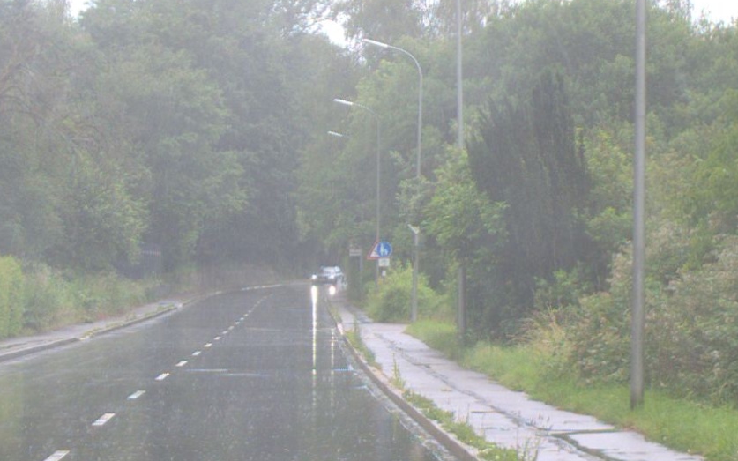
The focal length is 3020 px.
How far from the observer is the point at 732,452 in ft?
83.7

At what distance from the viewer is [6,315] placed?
73920 mm

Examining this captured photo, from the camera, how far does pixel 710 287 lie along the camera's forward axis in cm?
3715

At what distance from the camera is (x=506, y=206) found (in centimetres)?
5891

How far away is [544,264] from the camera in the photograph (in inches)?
2319

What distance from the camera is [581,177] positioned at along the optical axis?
59457 mm

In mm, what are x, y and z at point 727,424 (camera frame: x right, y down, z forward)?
(3254, 1749, 27476)

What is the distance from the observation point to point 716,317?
34.9 m

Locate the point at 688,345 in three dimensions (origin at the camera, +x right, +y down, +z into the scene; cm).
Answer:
(383, 138, 3648)

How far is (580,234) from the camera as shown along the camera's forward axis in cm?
5873

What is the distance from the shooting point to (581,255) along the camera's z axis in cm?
5916

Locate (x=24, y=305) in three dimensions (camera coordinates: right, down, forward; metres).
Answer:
(-9.01, 1.95, 78.81)
